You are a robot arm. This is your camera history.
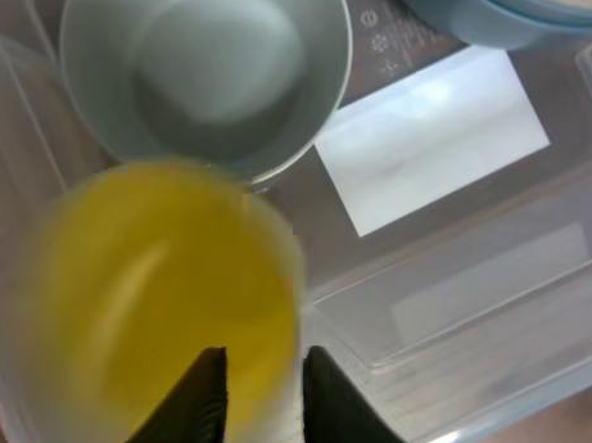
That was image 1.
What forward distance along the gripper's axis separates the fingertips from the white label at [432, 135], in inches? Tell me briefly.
6.4 inches ahead.
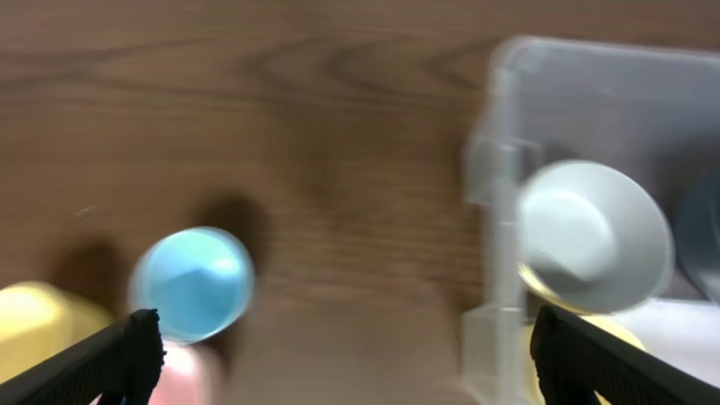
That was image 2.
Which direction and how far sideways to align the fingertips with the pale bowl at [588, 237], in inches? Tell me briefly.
Something like 8.7 inches right.
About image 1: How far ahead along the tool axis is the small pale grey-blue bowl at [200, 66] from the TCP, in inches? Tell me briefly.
Looks like 6.3 inches.
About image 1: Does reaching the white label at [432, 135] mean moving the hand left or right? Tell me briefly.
Hmm, right.
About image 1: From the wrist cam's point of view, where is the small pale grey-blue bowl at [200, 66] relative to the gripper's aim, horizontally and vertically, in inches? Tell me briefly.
Move 1.1 inches left and 1.9 inches up.
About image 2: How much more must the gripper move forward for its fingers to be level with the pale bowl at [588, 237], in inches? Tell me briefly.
The pale bowl at [588, 237]: 8.5 inches.
